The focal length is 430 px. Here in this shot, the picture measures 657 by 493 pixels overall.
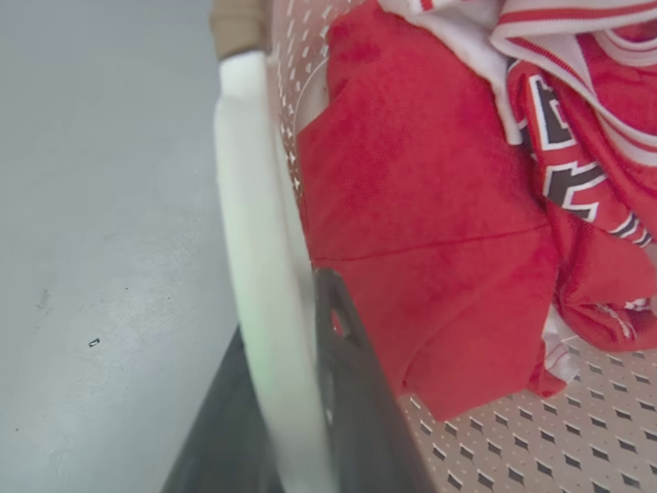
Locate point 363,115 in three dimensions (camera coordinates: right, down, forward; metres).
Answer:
(0.015, -0.058, 0.193)

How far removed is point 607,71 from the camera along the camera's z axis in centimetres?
17.4

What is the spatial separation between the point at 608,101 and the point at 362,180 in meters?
0.10

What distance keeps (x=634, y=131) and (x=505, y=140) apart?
49 mm

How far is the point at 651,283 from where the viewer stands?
0.20 meters

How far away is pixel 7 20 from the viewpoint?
1.111 feet

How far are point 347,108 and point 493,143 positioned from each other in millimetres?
68

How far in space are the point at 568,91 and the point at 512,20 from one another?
37 millimetres

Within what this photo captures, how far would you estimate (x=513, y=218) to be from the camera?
20.5cm

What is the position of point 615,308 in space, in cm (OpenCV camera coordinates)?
(14.8, 3.2, 22.3)

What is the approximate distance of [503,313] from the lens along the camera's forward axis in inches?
8.41

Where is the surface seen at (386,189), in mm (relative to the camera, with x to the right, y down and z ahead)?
(27, -26, 201)

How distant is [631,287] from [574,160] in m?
0.07

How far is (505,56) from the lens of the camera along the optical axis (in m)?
0.17

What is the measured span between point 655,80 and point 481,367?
0.14 metres

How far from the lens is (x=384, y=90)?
0.19 m

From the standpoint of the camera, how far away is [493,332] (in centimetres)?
21.5

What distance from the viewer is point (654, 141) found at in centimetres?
16.7
